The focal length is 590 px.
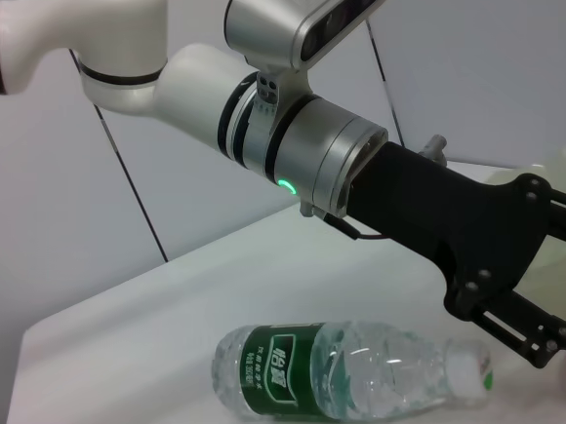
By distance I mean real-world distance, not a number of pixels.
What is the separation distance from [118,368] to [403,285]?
27.9 centimetres

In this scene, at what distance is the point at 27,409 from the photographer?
0.549 meters

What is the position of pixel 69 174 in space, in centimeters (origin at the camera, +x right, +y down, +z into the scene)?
(-27.9, -4.9, 78.0)

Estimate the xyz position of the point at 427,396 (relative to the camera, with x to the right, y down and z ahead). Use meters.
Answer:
(0.083, 0.106, 0.339)

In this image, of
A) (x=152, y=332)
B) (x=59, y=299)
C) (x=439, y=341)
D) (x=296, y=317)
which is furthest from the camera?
(x=59, y=299)

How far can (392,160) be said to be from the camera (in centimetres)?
31.6

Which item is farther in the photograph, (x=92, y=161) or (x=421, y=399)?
(x=92, y=161)

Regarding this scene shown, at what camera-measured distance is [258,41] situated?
0.281 metres

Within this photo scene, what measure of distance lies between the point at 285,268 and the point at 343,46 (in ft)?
1.232

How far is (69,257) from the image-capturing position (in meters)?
0.800

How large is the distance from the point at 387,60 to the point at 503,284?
63.2 centimetres

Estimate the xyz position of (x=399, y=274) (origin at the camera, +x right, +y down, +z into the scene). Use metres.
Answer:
(0.108, 0.058, 0.547)

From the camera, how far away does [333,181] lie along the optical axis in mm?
315

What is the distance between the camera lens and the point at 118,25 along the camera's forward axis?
33.8cm

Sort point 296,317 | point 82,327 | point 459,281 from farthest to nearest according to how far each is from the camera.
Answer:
point 82,327 > point 296,317 > point 459,281

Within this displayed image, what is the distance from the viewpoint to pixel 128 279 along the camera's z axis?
83.0cm

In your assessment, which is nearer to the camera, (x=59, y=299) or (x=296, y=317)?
(x=296, y=317)

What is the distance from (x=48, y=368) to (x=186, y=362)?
18.8 cm

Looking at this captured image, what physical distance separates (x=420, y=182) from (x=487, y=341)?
0.159m

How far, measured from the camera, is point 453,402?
14.15 inches

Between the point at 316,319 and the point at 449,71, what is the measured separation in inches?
15.24

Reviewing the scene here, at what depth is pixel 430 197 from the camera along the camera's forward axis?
0.994 ft

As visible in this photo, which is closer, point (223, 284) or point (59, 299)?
point (223, 284)
